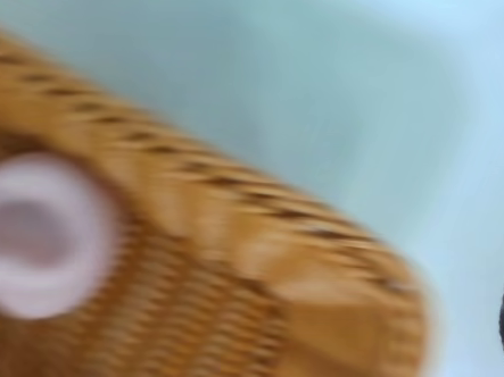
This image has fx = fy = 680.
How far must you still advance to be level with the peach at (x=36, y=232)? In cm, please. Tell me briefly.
Something like 14.6 centimeters.
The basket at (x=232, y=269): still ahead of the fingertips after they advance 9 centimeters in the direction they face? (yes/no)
Yes
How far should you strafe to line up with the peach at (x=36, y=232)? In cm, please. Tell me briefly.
Roughly 8.0 centimeters left for the peach at (x=36, y=232).
